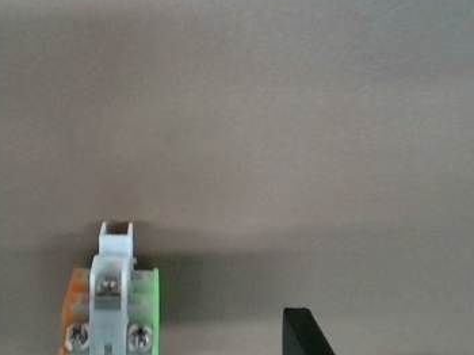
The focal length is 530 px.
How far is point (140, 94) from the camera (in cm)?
16.8
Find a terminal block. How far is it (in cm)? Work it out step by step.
Position in the image: (110, 333)
Endpoints: (62, 332), (159, 332)
Apparent size = 159 - 62 = 97 px
True size: about 3.0 cm
Distance = focal length * true size / apparent size = 530 * 3.0 / 97 = 16.4 cm
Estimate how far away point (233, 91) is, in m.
0.168
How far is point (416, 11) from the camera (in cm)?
16.1
